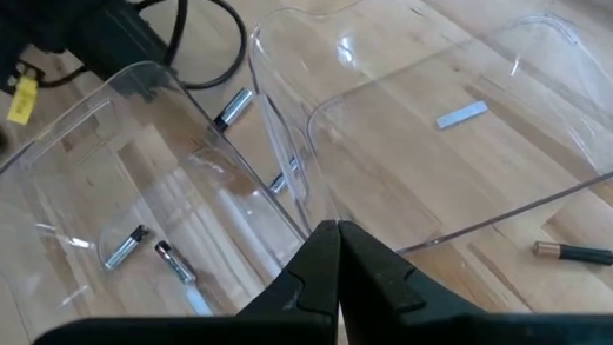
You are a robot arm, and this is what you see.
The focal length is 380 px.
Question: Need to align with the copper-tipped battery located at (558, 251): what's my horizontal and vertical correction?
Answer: Right by 157 mm / down by 83 mm

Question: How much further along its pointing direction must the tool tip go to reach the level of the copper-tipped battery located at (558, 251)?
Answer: 123 mm

